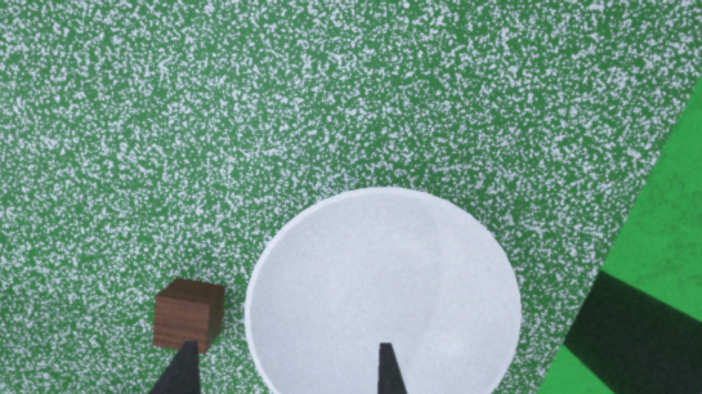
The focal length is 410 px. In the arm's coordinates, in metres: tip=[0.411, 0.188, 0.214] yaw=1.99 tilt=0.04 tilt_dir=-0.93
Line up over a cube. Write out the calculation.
Cube: pixel (188, 314)
Going straight down, the gripper lands at: (319, 239)
Offset right in the picture ~ -0.078 m
Offset up in the picture ~ -0.043 m
Picture right, in the arm's axes = (cos(yaw), sin(yaw)) = (cos(1.99), sin(1.99)) = (-0.407, 0.913)
Picture up, in the arm's axes = (-sin(yaw), cos(yaw)) = (-0.913, -0.407)
Move = offset right * picture right + offset up * picture up = -0.078 * (-0.407, 0.913) + (-0.043) * (-0.913, -0.407) = (0.071, -0.054) m
Target = tip + move = (0.411, 0.188) + (0.071, -0.054) = (0.482, 0.134) m
Distance to move = sqrt(0.071**2 + (-0.054)**2) = 0.089 m
Lined up before moving (within 0.02 m)? 0.089 >= 0.02, so no
